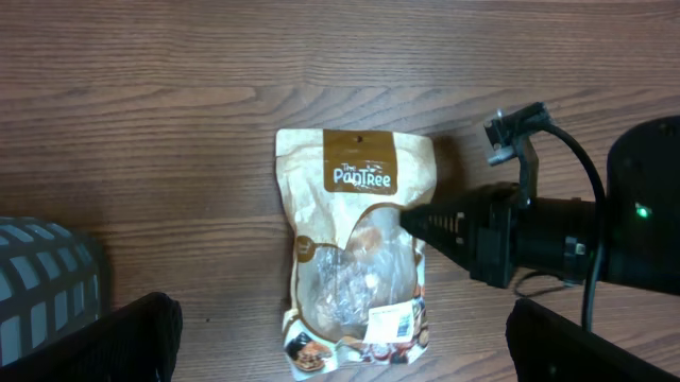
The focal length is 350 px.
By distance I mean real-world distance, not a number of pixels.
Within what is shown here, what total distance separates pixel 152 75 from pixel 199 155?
83 millimetres

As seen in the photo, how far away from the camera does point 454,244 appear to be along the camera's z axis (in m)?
0.274

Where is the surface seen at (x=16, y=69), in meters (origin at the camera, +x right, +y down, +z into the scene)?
(-0.282, -0.106, 0.296)

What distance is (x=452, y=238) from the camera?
0.899 ft

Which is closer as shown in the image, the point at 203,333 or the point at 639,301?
the point at 203,333

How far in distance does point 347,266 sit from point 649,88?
405mm

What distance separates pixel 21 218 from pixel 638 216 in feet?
1.388

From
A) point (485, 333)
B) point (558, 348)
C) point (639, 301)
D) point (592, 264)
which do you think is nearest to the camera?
point (558, 348)

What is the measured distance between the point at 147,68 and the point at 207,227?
15.6 centimetres

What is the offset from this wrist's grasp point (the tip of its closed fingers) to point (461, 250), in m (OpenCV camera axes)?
(0.093, 0.012, 0.170)

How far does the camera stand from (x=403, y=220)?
0.318 m

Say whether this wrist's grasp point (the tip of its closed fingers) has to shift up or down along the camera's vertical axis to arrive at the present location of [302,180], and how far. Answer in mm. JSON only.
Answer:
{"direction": "up", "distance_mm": 44}

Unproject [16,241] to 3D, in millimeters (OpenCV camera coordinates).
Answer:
(-204, 31, 214)

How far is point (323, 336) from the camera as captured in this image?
12.12 inches

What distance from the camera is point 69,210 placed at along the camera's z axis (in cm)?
30.5

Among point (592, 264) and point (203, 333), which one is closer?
point (592, 264)

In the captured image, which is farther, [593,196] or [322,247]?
[593,196]

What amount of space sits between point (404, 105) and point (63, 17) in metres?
0.319

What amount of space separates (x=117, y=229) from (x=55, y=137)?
3.80 inches

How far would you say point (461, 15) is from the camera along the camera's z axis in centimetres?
35.7

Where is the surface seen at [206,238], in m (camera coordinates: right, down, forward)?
(-0.128, 0.043, 0.324)

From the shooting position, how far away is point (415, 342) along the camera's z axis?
0.328 meters

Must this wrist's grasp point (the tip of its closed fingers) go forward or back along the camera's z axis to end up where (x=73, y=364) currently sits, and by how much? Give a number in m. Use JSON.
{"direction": "back", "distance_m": 0.034}

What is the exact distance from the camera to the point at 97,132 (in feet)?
1.007

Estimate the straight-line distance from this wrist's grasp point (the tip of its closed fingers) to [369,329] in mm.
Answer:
236

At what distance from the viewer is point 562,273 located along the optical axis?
0.234 metres

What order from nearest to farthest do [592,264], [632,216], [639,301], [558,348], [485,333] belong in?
[558,348]
[632,216]
[592,264]
[485,333]
[639,301]
